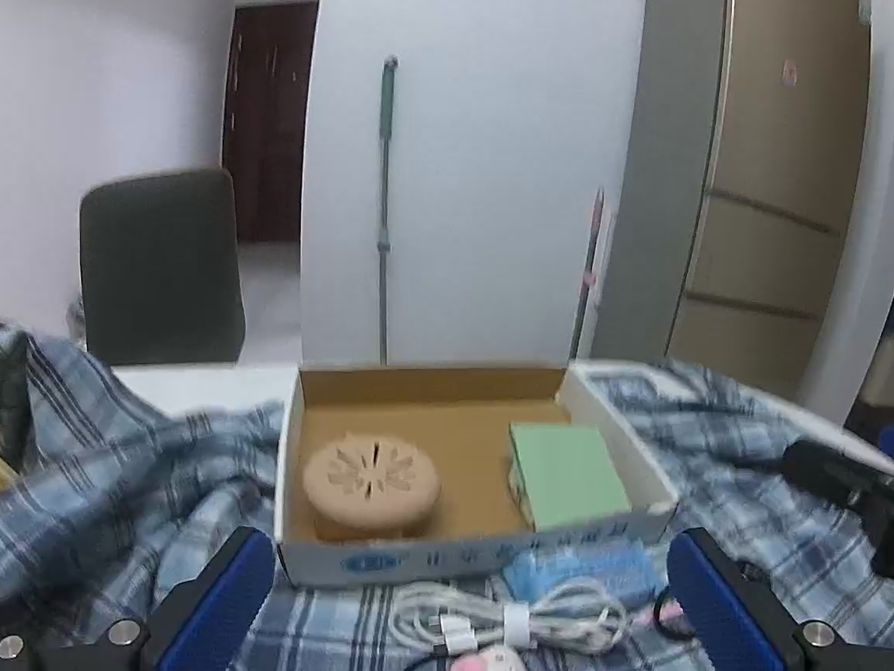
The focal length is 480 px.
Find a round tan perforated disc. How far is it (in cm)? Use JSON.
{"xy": [373, 479], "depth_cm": 27.5}
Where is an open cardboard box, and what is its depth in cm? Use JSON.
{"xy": [464, 556], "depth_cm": 25.2}
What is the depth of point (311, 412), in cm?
38.3
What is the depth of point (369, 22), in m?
1.024
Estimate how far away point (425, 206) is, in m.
1.323
